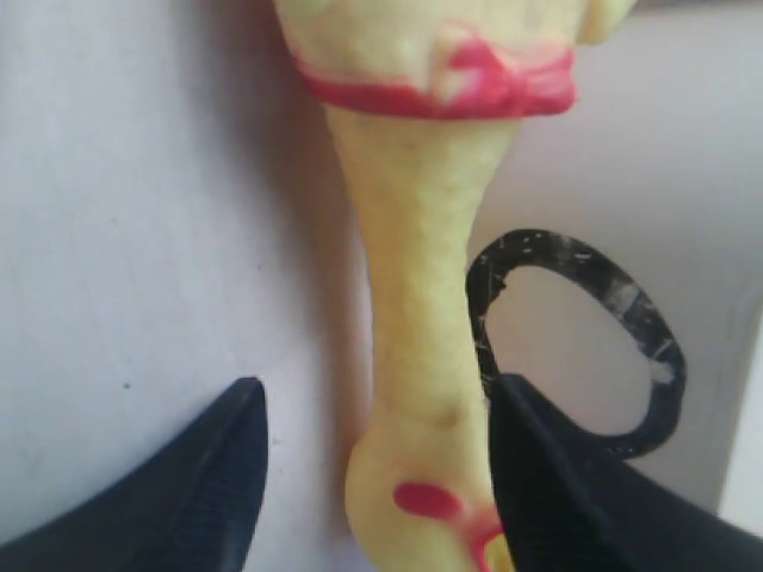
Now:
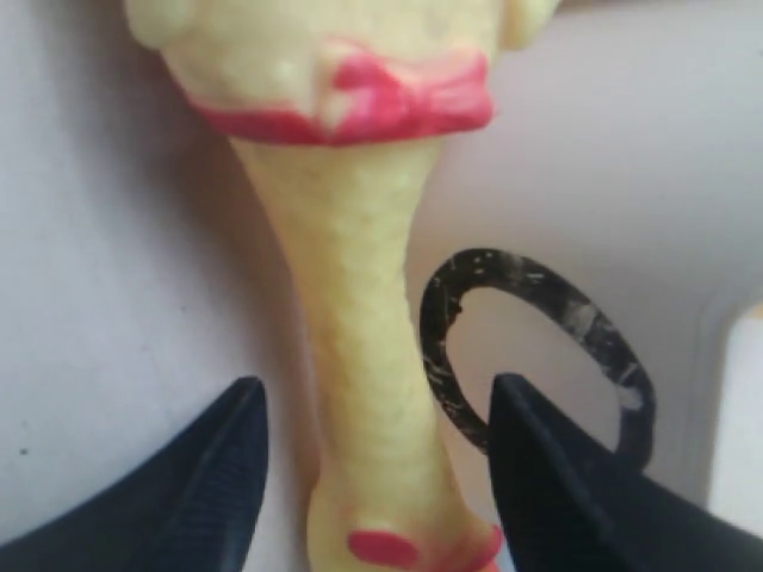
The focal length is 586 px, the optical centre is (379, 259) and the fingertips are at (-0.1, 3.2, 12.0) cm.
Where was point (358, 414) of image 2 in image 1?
[416, 372]
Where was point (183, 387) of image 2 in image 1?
[254, 340]
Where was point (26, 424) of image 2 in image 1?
[131, 361]
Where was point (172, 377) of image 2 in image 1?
[246, 330]
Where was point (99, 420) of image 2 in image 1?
[187, 363]
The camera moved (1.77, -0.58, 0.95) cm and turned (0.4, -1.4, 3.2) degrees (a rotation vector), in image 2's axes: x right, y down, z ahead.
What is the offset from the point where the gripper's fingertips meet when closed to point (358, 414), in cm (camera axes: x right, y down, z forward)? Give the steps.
Match in image 1: (416, 372)
Lens distortion: small
With the camera's turn undone = (416, 372) rotated by (-0.4, 1.4, -3.2) degrees = (437, 374)
Shift in x = 437 - 358 = 79 px
Pixels from centre = 437 - 379 = 58 px
Depth = (focal length · move right - pixels from centre · move ahead) / shift = (586 · 1.77 - 58 · 0.95) / 79 = (1037.22 - 55.1) / 79 = 982.12 / 79 = 12.4 cm
Right of the camera = (x - centre x) · depth / focal length = (358 - 379) · 12.4 / 586 = -0.4 cm
Down from the camera = (y - centre y) · depth / focal length = (414 - 259) · 12.4 / 586 = 3.3 cm
Offset = (right, down, depth) - fingertips = (-0.4, 3.3, 12.4) - (-0.1, 3.2, 12.0) = (-0.3, 0.1, 0.4) cm
Would the fingertips close on that exact spot? yes
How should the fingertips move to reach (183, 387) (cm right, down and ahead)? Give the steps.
Match in image 1: (254, 340)
Lens distortion: small
With the camera's turn undone = (254, 340) rotated by (-0.4, 1.4, -3.2) degrees = (274, 350)
Shift in x = 274 - 183 = 91 px
Pixels from centre = 274 - 379 = -105 px
Depth = (focal length · move right - pixels from centre · move ahead) / shift = (586 · 1.77 - (-105) · 0.95) / 91 = (1037.22 - (-99.75)) / 91 = 1136.97 / 91 = 12.5 cm
Right of the camera = (x - centre x) · depth / focal length = (183 - 379) · 12.5 / 586 = -4.2 cm
Down from the camera = (y - centre y) · depth / focal length = (387 - 259) · 12.5 / 586 = 2.7 cm
Offset = (right, down, depth) - fingertips = (-4.2, 2.7, 12.5) - (-0.1, 3.2, 12.0) = (-4.1, -0.5, 0.5) cm
Would the fingertips close on that exact spot? maybe
